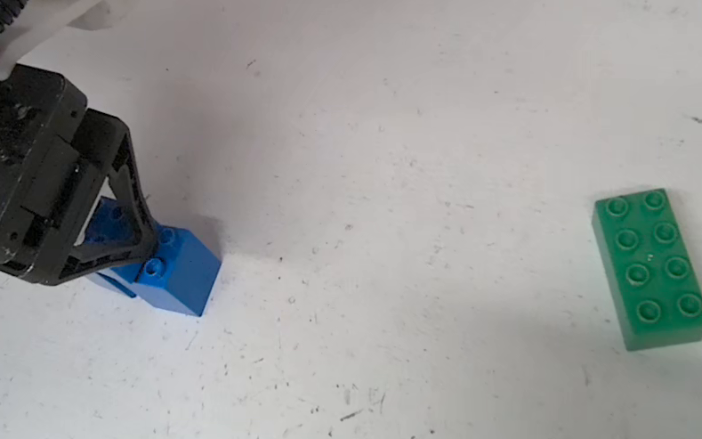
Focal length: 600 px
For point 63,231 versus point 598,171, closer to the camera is point 63,231.
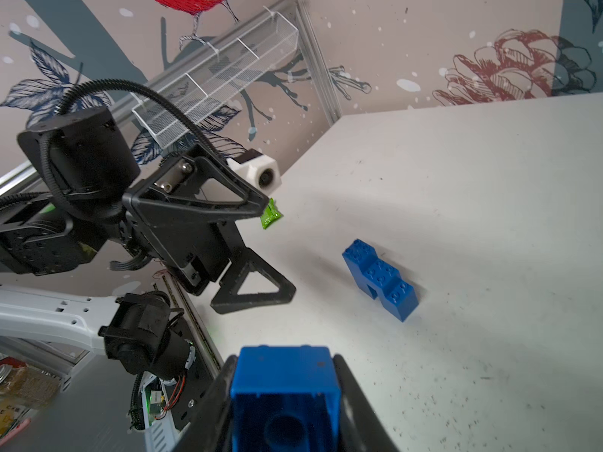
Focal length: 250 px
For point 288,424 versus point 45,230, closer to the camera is point 288,424.
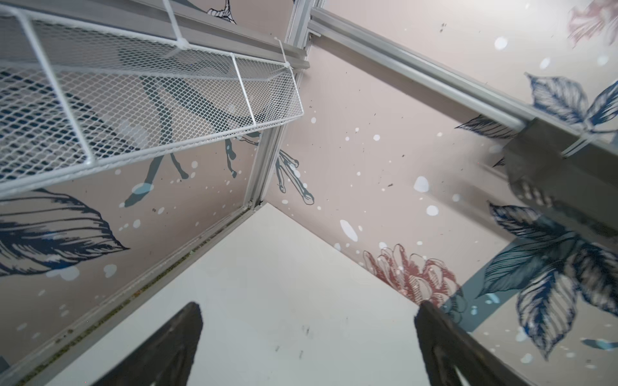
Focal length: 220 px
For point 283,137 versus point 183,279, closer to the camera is point 183,279.
